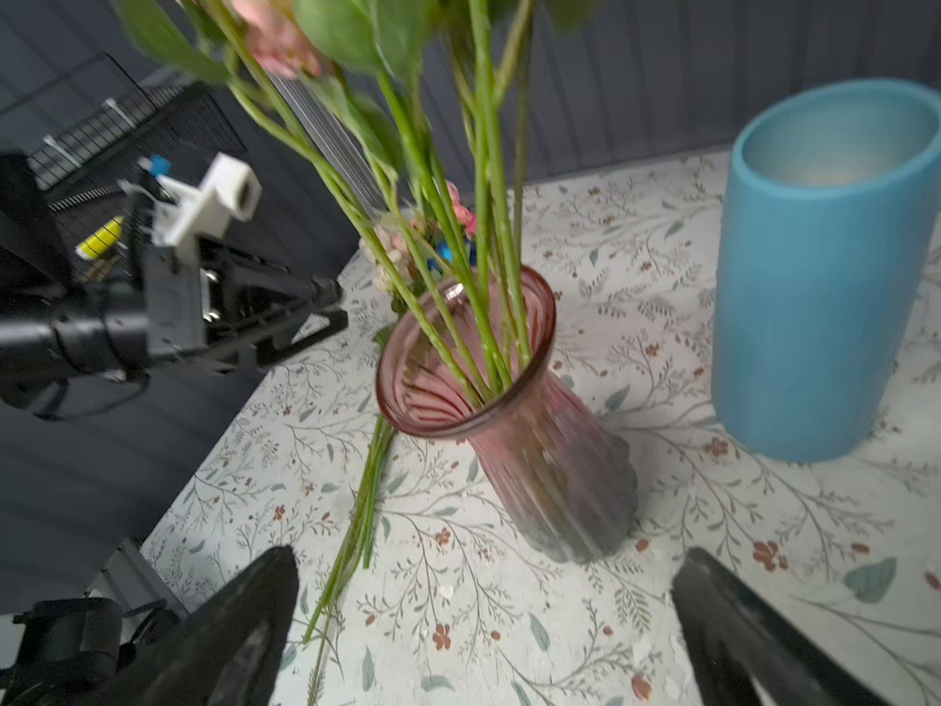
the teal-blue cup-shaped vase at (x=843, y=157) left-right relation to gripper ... Right
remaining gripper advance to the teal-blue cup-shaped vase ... 5.9 in
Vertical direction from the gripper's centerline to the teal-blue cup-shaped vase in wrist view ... Up
